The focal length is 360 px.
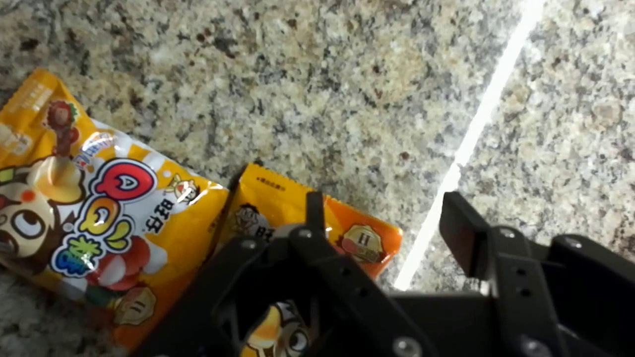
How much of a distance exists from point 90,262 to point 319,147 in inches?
4.93

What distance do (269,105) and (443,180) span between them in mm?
111

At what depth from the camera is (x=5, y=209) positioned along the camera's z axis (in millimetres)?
158

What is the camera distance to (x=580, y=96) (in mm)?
234

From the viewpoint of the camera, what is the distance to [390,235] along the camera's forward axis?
7.55 inches

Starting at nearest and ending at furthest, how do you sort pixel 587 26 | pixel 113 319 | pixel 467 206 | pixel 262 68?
pixel 467 206 < pixel 113 319 < pixel 262 68 < pixel 587 26

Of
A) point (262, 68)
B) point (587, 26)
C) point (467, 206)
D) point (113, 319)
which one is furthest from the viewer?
point (587, 26)

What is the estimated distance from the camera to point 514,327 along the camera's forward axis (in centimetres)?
7.5

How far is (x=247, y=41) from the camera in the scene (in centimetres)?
20.0

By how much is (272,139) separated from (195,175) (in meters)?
0.04

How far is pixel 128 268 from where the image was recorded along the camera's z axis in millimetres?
173

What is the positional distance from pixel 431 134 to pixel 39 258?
0.676 feet

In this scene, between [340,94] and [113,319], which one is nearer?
[113,319]

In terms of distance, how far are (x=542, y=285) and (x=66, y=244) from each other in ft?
0.60

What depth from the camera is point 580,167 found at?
0.23 m

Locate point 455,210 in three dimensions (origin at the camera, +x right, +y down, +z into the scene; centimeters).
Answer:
(5.8, 1.3, 15.6)

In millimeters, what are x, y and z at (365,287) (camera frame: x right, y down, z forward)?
(11, 27, 90)

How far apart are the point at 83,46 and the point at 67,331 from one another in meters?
0.14

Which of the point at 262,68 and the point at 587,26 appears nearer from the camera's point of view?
the point at 262,68

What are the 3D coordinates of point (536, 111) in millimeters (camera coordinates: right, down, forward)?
(136, -42, 229)

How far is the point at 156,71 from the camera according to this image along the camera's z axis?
0.630 feet

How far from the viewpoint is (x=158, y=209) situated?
0.581ft

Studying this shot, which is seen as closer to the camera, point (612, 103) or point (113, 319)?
point (113, 319)
